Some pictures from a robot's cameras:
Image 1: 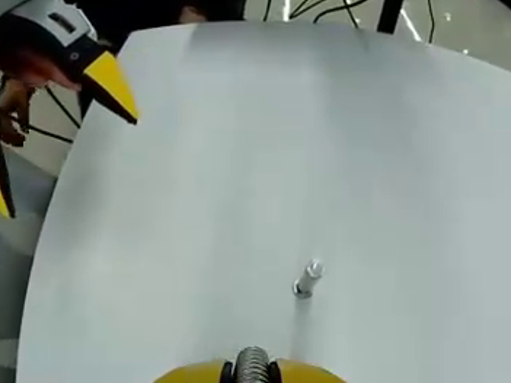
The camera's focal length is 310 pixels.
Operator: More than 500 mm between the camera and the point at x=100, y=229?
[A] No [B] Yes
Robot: [A]
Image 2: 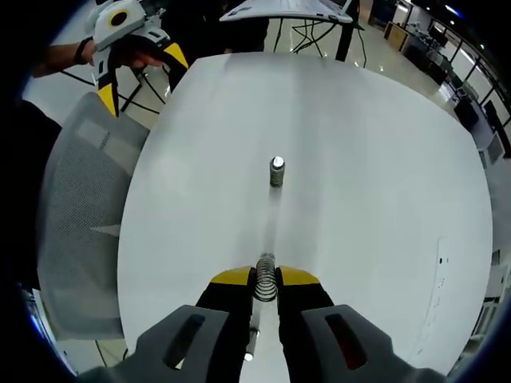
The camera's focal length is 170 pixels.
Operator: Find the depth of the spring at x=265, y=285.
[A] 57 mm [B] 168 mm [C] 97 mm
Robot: [C]
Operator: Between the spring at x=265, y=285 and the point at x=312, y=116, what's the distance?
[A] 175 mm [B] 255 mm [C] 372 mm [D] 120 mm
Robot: [B]
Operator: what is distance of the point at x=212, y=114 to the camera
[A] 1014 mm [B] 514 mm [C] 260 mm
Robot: [C]
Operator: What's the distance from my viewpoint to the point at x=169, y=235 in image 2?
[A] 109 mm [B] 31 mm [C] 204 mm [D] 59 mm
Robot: [C]
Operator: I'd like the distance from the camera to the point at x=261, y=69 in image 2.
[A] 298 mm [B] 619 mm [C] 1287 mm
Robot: [A]
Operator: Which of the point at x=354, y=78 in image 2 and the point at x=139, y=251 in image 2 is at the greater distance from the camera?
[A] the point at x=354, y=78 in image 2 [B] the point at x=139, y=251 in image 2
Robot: [A]
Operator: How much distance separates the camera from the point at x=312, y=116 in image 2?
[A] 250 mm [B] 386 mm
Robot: [A]
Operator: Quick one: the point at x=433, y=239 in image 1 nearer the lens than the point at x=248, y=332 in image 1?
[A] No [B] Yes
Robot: [A]
